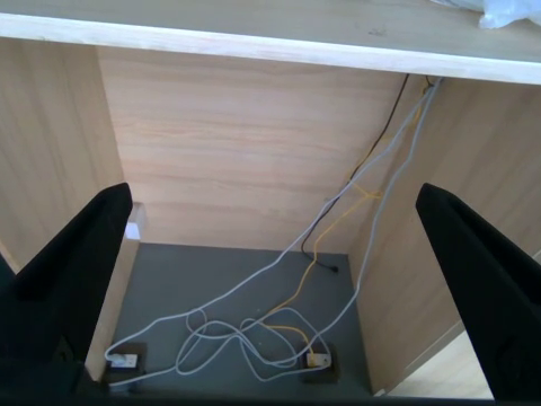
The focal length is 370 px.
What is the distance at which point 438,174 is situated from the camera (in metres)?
0.871

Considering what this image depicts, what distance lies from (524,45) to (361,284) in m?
1.019

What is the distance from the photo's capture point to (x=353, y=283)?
131.7 centimetres

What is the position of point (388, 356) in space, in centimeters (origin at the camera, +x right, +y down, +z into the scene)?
(31.8, 41.6, 104.4)

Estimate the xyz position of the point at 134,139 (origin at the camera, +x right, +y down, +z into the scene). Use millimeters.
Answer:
(-363, -170, 1011)

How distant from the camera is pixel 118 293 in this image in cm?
115.2

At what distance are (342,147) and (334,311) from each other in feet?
1.800

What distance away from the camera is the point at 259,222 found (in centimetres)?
127.3

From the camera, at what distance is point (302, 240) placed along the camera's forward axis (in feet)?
4.403

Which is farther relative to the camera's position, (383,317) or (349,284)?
(349,284)

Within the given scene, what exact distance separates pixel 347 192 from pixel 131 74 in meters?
0.680

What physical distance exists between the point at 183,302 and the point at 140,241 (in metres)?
0.289

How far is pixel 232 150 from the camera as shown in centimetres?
105.0

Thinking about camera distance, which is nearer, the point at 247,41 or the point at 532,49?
the point at 247,41

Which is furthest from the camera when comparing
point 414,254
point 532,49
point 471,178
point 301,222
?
point 301,222

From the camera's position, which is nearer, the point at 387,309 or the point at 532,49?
the point at 532,49

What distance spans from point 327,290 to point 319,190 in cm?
36.5

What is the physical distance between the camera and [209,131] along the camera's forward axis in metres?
1.002

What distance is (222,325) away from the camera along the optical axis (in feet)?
3.879

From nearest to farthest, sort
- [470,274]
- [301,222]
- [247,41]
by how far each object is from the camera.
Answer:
[470,274] < [247,41] < [301,222]

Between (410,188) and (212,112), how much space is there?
21.04 inches

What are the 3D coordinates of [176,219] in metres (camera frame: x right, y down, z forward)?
(-0.312, 0.056, 1.259)

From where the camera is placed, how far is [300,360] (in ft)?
3.760
